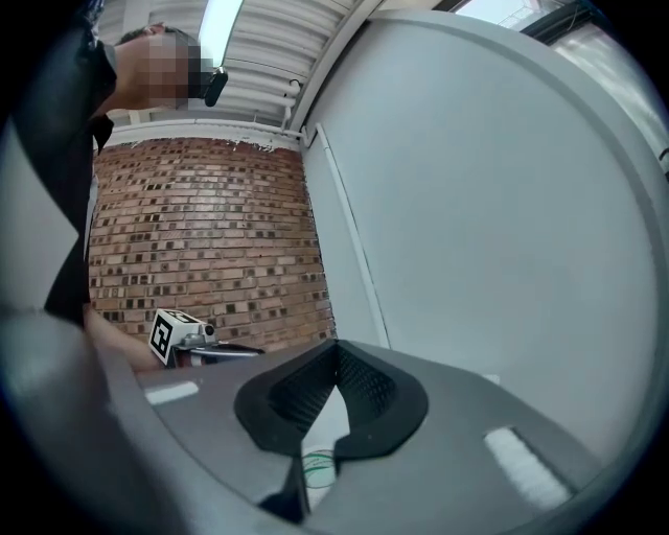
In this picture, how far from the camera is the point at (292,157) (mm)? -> About 1240 mm.
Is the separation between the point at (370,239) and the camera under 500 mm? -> No.
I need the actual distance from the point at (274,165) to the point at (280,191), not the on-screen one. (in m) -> About 0.290 m.
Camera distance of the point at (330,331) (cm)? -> About 91.5 cm.
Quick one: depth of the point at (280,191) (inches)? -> About 41.9 in.
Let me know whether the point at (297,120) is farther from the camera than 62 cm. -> Yes.
